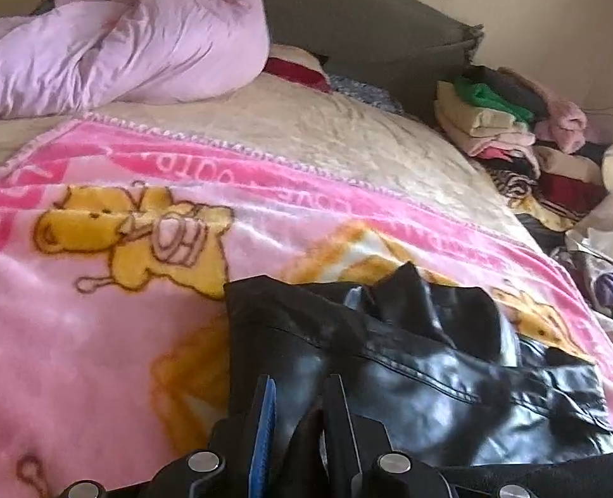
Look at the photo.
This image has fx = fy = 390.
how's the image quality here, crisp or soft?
It's a bit soft and smeary, with fine detail lost.

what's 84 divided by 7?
12

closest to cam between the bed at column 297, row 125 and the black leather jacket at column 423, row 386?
I'd say the black leather jacket.

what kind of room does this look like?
a bedroom

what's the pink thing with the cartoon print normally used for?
keeping warm in bed

